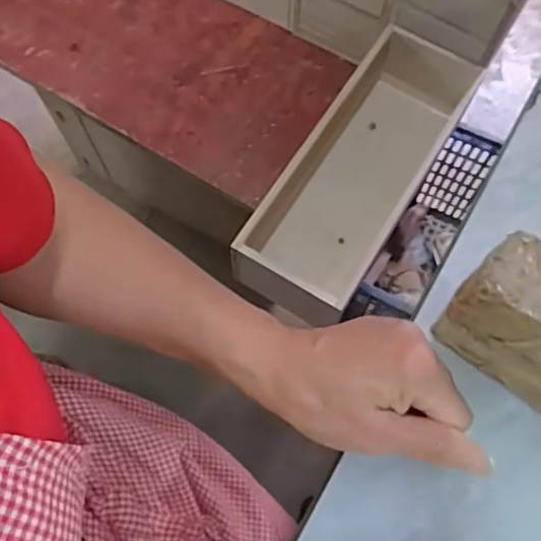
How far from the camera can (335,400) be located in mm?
289

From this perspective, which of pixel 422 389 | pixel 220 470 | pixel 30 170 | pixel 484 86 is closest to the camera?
pixel 30 170

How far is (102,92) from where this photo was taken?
0.74 m

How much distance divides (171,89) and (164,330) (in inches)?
20.04

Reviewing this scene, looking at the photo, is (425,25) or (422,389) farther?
(425,25)

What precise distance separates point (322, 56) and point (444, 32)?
191 millimetres

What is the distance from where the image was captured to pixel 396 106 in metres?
0.71

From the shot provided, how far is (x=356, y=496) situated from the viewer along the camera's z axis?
13.57 inches

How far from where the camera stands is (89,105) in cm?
73.1

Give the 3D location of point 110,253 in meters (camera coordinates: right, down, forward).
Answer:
(-0.088, -0.009, 0.311)

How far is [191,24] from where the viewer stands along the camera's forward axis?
77.7 cm

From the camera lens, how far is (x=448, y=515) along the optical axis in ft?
1.12

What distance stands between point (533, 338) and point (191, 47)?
63.3 cm

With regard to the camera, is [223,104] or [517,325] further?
[223,104]

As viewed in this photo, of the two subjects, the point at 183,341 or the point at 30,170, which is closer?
the point at 30,170

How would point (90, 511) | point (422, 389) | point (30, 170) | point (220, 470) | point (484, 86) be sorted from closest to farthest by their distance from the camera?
point (30, 170)
point (422, 389)
point (90, 511)
point (220, 470)
point (484, 86)

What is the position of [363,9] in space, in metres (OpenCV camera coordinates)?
(0.109, -0.306, 0.670)

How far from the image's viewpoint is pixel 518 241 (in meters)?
0.30

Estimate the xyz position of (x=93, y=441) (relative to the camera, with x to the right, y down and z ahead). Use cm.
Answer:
(-11.5, 11.1, 36.8)

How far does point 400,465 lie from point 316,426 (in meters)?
0.09

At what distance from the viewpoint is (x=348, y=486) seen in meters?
0.35

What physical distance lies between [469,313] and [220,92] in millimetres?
521

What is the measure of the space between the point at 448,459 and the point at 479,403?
0.08 metres
